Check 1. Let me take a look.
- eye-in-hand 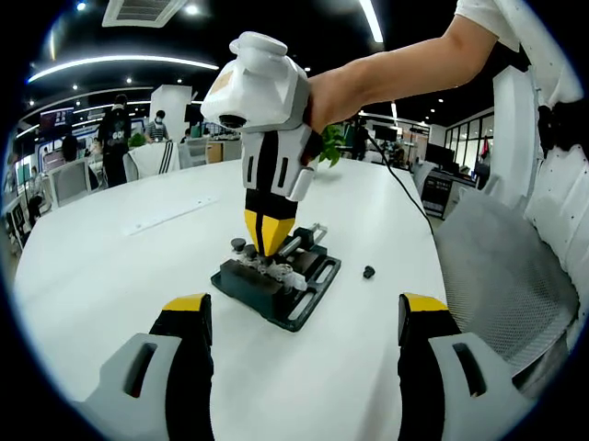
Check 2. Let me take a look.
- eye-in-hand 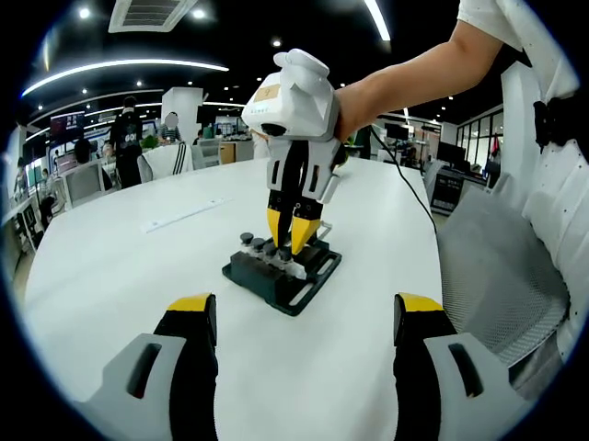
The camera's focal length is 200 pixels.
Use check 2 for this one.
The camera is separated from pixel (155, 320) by 167 mm.
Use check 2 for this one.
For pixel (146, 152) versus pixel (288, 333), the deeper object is pixel (146, 152).
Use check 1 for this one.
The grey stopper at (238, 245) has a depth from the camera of 220 mm.
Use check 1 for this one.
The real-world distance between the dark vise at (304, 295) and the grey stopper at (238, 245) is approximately 104 mm.
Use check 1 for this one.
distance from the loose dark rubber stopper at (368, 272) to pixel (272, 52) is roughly 290 mm
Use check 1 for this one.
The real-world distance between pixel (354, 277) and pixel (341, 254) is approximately 66 mm.
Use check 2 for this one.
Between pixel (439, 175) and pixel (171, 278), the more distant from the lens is pixel (439, 175).
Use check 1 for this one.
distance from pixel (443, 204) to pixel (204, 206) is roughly 3087 mm
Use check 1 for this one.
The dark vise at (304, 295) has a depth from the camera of 236 mm.
